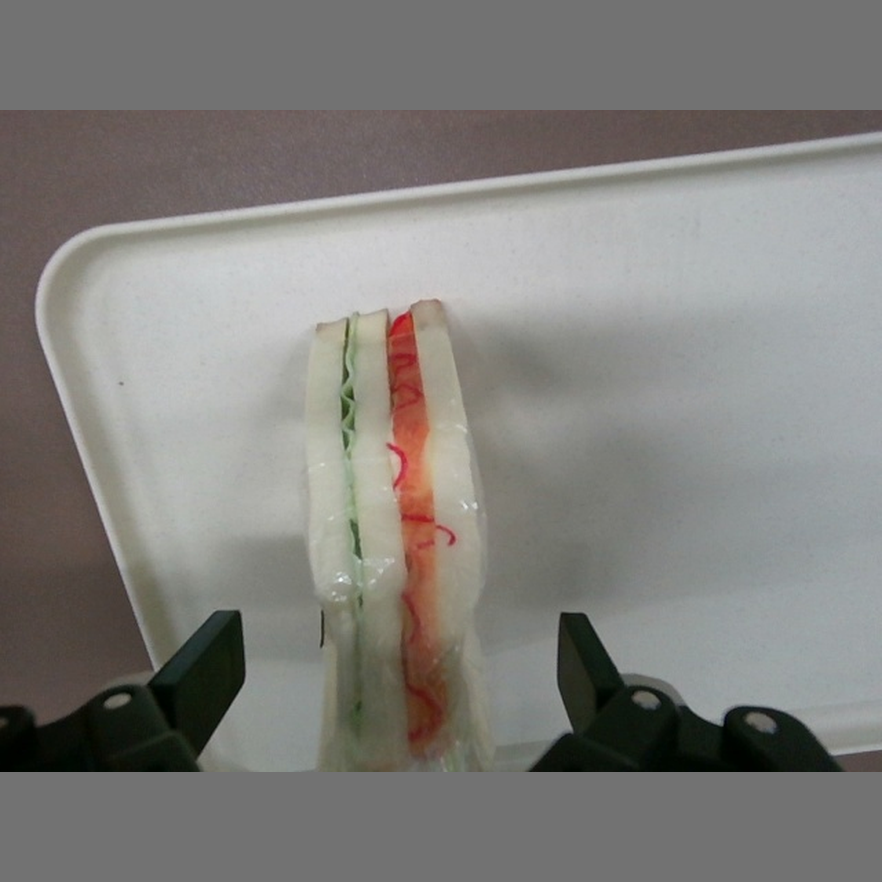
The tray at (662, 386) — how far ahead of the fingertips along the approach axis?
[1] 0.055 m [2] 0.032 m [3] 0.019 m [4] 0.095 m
[1]
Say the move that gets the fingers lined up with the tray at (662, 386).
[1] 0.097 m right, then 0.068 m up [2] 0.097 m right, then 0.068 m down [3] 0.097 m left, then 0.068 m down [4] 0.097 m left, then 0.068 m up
[1]
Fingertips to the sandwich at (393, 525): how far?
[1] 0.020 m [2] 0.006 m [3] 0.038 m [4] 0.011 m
[3]
